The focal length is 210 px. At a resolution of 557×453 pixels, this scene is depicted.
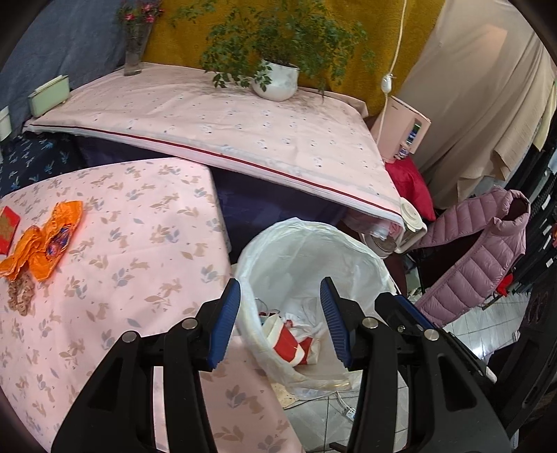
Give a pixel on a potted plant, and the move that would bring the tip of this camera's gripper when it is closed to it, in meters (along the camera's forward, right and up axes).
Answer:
(275, 80), offset (0.454, -0.012, 0.511)

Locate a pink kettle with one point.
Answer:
(404, 132)

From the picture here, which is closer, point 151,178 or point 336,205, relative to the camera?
point 151,178

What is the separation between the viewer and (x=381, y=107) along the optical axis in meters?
0.751

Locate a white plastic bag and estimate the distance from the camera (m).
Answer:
(313, 244), 0.370 m

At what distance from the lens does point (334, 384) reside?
19.5 cm

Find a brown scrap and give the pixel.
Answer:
[21,293]

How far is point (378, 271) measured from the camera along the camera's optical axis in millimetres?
331

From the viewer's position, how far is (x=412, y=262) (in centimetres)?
105.6

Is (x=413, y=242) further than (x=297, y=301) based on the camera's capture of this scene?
Yes

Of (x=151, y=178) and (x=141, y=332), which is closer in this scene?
(x=141, y=332)

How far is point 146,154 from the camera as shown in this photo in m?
0.396

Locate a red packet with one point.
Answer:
(9, 227)

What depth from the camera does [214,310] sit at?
89 mm

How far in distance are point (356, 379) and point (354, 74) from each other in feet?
3.274

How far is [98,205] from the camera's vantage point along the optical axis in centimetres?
27.0

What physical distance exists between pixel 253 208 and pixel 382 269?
1.522 feet

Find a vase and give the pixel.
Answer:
(134, 52)

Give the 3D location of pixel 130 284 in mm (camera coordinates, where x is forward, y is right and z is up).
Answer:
(220, -192, -75)

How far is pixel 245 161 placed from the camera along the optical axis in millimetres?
397

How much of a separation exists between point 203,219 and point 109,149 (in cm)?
37.8

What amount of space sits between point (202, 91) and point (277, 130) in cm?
34.0

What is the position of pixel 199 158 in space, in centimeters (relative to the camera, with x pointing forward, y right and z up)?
(39.3, -16.0, 13.7)
